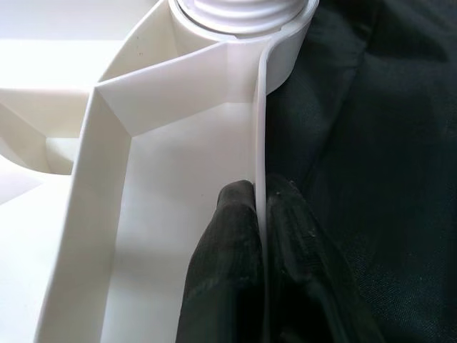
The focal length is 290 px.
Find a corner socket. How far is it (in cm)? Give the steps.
Pixel: (243, 17)
Edge pixels: (189, 17), (293, 17)
Apparent size = 293 - 189 = 104 px
True size ~ 4.5 cm
Distance = focal length * true size / apparent size = 290 * 4.5 / 104 = 12.5 cm
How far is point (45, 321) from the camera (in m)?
0.08
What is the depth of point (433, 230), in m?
0.12
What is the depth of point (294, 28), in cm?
11.9
